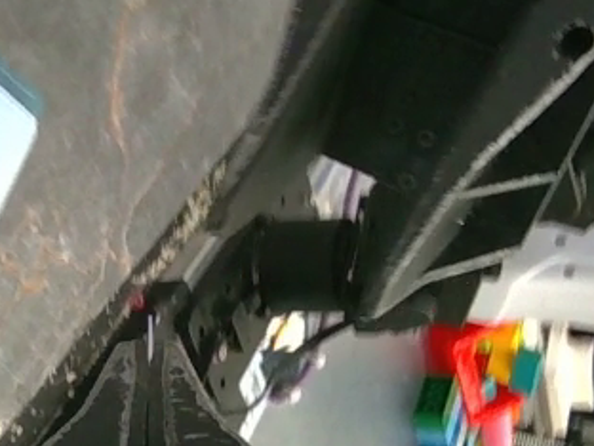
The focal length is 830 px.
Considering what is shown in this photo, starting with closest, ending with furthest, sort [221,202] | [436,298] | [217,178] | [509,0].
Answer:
1. [221,202]
2. [509,0]
3. [436,298]
4. [217,178]

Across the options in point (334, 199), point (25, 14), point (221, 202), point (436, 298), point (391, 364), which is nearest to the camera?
point (221, 202)

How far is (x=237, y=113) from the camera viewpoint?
54.2cm

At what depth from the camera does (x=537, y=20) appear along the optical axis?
21.0 centimetres

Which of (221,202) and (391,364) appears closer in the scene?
(221,202)

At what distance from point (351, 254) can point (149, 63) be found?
164mm

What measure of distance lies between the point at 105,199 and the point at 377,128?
0.193 m

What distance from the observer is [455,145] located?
0.202 metres

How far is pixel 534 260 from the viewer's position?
0.455 metres

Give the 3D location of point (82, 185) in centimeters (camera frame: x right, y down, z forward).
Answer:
(-10.5, -1.8, 39.1)

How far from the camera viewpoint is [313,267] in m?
0.508

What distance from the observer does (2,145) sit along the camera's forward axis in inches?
12.35

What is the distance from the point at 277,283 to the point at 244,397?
7.6 cm

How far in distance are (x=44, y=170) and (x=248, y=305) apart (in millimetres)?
185

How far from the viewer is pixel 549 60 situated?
0.684ft

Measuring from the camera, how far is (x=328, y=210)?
0.660m

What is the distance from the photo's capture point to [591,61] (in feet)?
0.744

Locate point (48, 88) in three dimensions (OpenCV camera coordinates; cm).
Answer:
(-11.6, -6.3, 37.3)

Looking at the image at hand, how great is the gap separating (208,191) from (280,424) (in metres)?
0.176

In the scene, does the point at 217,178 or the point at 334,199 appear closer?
the point at 217,178

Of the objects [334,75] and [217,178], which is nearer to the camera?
[334,75]

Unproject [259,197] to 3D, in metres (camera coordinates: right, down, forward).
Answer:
(-0.011, -0.007, 0.219)

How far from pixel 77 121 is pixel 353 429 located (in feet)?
1.370
